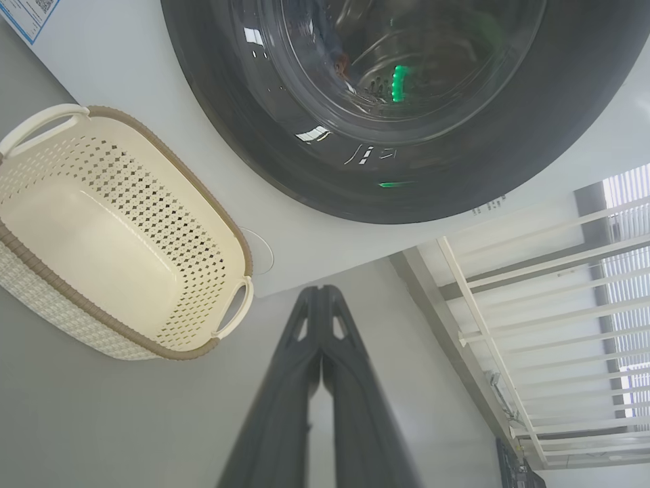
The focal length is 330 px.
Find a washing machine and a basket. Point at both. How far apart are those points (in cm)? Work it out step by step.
Washing machine: at (119, 61), depth ≈ 40.6 cm
Basket: at (119, 177), depth ≈ 44.6 cm
Difference across the image ≈ 14.3 cm
Depth difference = 44.6 - 40.6 = 4.0 cm
Distance = √(difference across the image² + depth difference²) = √(14.3² + 4.0²) = 14.8 cm
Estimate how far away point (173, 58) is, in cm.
39.1
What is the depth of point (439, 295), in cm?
179.8
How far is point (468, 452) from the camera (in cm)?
147.4
